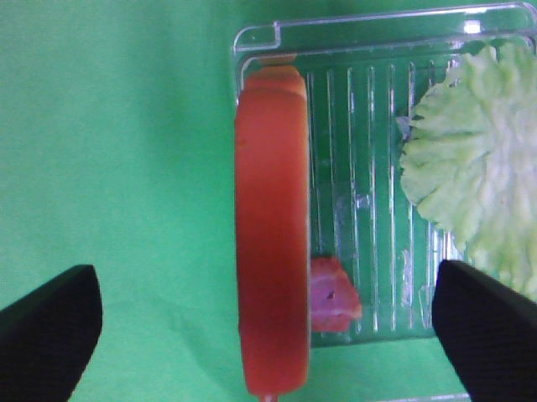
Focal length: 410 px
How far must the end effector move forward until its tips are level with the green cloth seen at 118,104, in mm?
That'd be 126 millimeters.
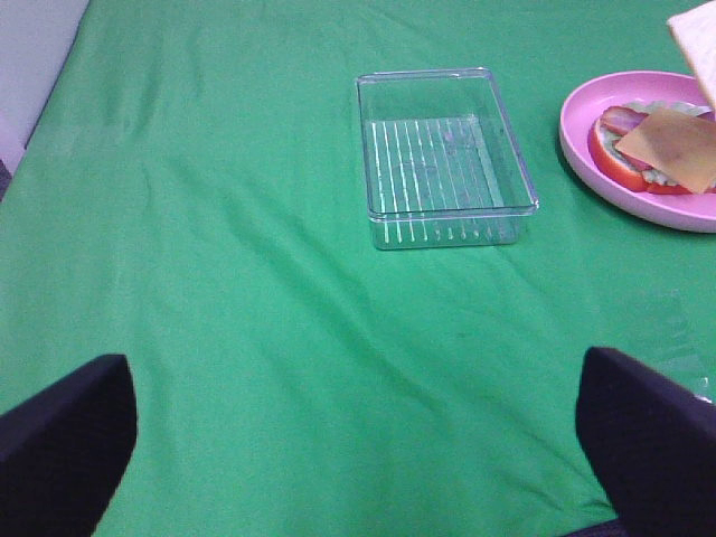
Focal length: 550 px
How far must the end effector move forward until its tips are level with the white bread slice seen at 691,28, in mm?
That'd be 336 millimeters.
